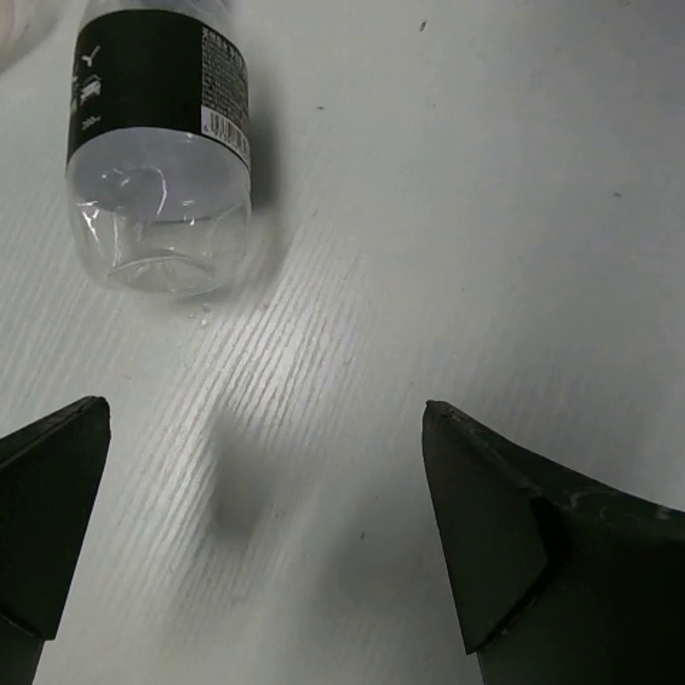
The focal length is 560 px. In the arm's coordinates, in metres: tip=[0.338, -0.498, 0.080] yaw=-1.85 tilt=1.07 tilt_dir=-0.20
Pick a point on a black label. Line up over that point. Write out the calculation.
Black label: pixel (153, 67)
Where the gripper would land: (291, 421)
Offset right in the image ≈ -0.034 m
Offset up in the image ≈ 0.103 m
Image right, in the arm's axes = (cos(yaw), sin(yaw)) = (cos(-1.85), sin(-1.85)) = (-0.276, -0.961)
Image up, in the arm's axes = (-sin(yaw), cos(yaw)) = (0.961, -0.276)
Move = offset right × image right + offset up × image up = -0.034 × (-0.276, -0.961) + 0.103 × (0.961, -0.276) = (0.108, 0.004) m
Goal = tip + move = (0.338, -0.498) + (0.108, 0.004) = (0.446, -0.494) m
Distance to move = √(0.108² + 0.004²) = 0.108 m
Lined up to begin with (within 0.02 m)? 0.108 ≥ 0.02, so no
